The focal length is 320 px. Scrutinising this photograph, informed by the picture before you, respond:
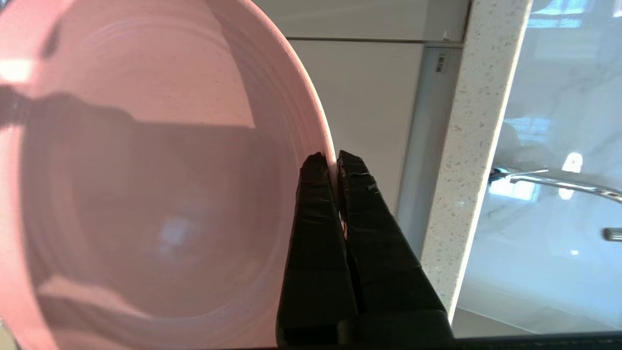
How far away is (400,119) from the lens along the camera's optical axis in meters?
0.293

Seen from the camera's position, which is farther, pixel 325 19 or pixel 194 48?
pixel 325 19

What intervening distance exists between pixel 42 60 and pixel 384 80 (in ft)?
0.810

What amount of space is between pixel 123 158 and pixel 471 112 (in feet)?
0.815

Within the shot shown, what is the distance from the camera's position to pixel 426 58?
271 millimetres

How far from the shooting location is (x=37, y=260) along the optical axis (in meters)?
0.181

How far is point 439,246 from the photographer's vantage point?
0.935 ft

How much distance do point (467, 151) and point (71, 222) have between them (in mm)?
282

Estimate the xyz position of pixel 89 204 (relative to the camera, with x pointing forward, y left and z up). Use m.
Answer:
(0.187, 0.132, -0.018)

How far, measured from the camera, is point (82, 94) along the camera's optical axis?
17.9 cm

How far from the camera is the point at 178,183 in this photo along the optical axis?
0.178 metres

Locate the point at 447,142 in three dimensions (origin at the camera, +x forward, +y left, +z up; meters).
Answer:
(0.263, -0.112, 0.027)

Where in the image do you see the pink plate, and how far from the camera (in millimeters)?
[144, 185], 184 millimeters

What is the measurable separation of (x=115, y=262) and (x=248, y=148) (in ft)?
0.357

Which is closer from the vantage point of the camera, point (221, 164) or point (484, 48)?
point (221, 164)

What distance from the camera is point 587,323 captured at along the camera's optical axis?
0.706m

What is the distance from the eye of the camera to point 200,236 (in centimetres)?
17.4
